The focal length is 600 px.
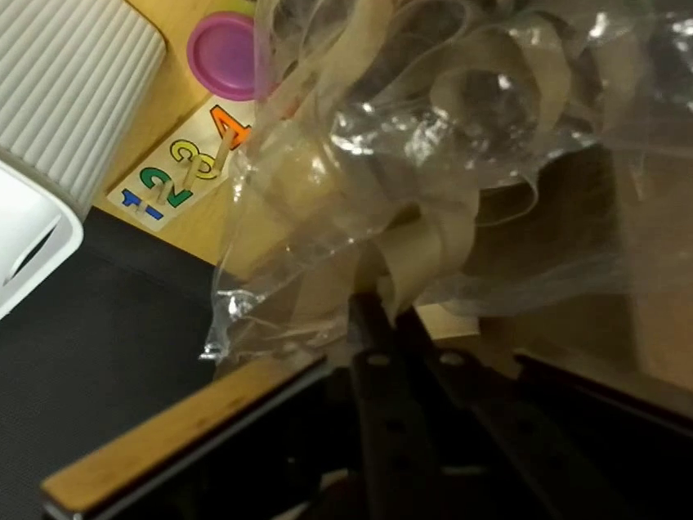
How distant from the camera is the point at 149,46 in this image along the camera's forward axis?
1.161ft

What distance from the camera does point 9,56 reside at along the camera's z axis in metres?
0.28

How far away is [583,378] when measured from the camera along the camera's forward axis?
0.388 feet

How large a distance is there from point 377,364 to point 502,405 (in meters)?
0.03

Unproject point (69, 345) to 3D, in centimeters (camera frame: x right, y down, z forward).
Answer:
(-24.8, 7.7, 51.4)

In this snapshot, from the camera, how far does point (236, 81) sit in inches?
13.02

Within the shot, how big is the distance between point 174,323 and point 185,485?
49.4 centimetres

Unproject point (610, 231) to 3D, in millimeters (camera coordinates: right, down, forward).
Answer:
(85, -9, 207)

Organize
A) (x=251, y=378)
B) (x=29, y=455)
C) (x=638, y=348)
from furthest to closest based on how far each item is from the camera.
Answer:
(x=29, y=455)
(x=638, y=348)
(x=251, y=378)

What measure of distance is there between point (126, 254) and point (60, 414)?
15.2 centimetres

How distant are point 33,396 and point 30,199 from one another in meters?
0.17

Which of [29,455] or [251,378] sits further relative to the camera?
[29,455]

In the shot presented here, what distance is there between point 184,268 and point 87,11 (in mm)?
269

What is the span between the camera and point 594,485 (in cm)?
8.3

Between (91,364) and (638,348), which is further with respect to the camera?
(91,364)

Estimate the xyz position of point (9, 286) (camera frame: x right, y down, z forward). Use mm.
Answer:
(-229, 18, 385)

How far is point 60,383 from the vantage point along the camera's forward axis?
0.50 m

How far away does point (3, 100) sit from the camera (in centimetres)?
26.5

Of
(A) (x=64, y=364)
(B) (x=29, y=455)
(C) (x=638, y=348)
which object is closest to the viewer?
(C) (x=638, y=348)

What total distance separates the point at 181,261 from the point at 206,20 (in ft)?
0.93

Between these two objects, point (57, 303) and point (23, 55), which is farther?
point (57, 303)

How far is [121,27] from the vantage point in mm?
340

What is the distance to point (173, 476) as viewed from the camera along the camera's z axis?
0.289 ft
